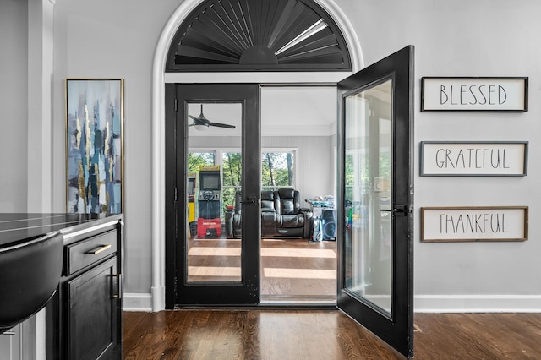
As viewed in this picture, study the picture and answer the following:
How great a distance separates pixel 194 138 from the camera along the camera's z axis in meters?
3.00

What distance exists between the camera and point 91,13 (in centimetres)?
292

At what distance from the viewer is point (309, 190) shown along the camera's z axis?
27.8 feet

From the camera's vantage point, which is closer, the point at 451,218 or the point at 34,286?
the point at 34,286

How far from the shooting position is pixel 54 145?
289cm

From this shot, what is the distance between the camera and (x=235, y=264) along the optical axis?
300 cm

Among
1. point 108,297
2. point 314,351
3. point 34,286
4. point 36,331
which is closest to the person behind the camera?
point 34,286

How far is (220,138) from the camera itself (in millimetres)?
2914

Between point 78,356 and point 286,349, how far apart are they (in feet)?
4.21

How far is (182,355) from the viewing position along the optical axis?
2.17 meters

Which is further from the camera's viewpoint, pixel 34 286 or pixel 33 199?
pixel 33 199

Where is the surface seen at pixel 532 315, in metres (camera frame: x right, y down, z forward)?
(2.16, 1.12, 2.85)

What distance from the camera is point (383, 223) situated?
8.16ft

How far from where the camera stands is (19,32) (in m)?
2.82

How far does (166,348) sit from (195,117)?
1.80 metres

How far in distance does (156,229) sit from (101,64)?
4.83 feet

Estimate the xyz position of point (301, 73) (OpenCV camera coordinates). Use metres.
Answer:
(0.26, -0.92, 2.96)

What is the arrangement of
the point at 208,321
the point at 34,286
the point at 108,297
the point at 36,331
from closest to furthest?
the point at 34,286 → the point at 36,331 → the point at 108,297 → the point at 208,321

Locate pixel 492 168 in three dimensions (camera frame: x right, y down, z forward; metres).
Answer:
(1.86, -0.10, 2.91)

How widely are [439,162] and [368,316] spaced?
140 cm

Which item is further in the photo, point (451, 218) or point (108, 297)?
point (451, 218)

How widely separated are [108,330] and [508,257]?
10.1 feet

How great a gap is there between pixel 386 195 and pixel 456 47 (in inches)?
59.4
